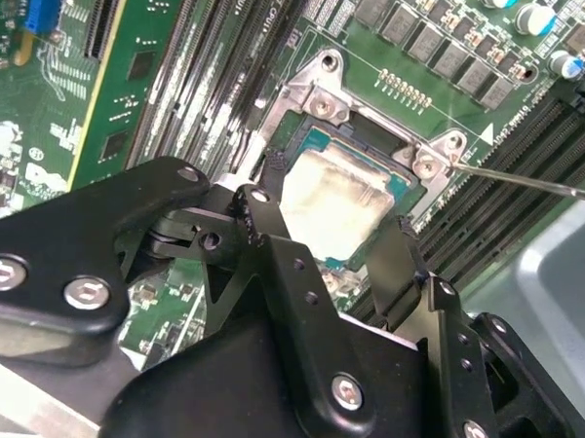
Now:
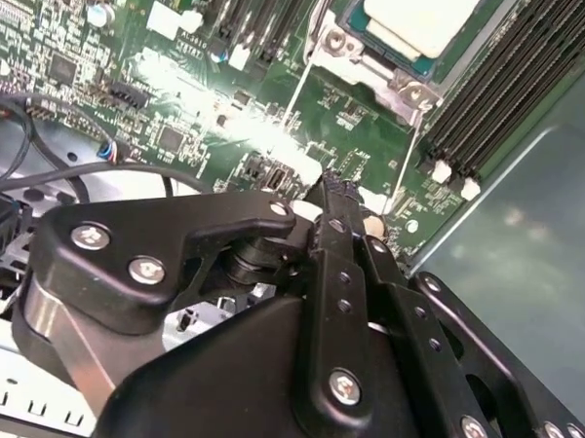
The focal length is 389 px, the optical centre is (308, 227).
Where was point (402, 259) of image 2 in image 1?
hidden
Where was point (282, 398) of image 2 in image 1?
on the gripper
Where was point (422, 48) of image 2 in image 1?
[330, 255]
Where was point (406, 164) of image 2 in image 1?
hidden
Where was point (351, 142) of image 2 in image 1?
hidden
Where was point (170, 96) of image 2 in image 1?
hidden
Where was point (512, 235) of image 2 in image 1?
hidden
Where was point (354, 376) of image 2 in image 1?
on the gripper
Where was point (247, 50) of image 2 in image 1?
hidden
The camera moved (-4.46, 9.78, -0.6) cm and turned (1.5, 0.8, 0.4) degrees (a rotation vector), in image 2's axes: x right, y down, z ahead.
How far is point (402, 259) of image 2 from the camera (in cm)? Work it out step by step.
In image 1: hidden, so can't triangulate
Estimated depth ≈ 24.4 cm
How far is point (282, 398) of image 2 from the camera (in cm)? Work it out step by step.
In image 1: it moves with the camera, so can't triangulate
Estimated depth ≈ 6.3 cm
